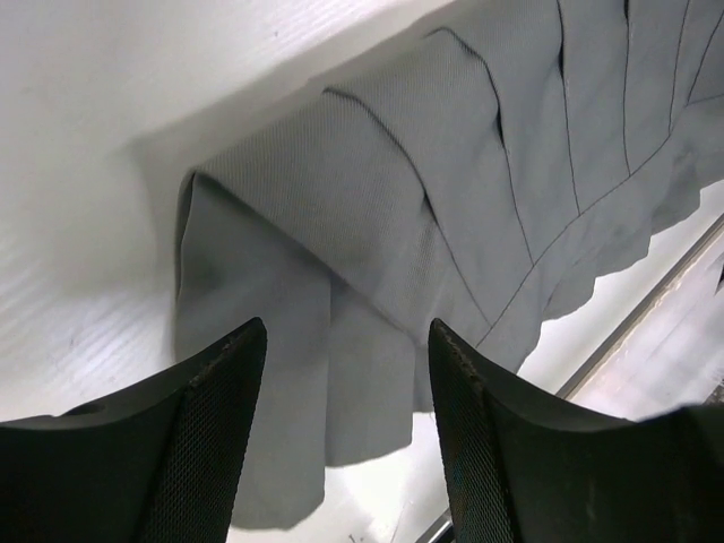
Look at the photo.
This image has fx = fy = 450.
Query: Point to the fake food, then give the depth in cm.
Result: I can't find the fake food in this picture.
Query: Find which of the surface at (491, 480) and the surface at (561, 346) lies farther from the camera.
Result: That would be the surface at (561, 346).
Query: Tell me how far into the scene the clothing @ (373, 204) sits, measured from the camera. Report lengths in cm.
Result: The clothing @ (373, 204) sits about 16.5 cm away.
